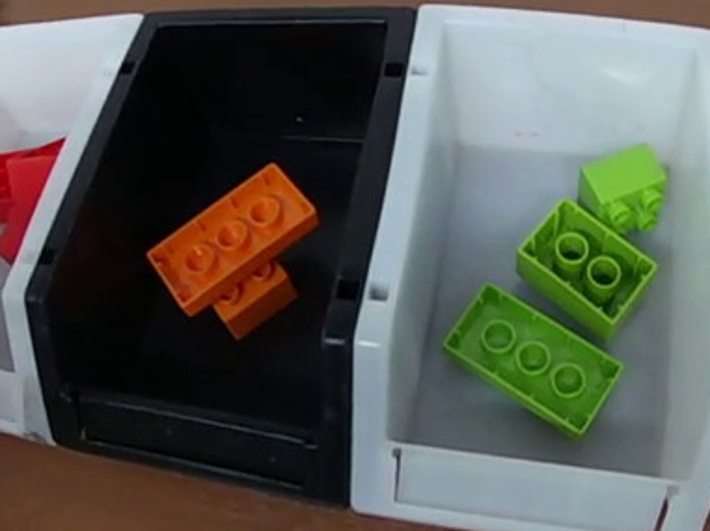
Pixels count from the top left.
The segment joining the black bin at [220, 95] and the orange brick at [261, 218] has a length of 3.0 inches.
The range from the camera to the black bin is 13.8 inches.
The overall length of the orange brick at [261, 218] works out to 2.5 inches.
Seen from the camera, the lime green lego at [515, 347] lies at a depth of 11.0 inches.
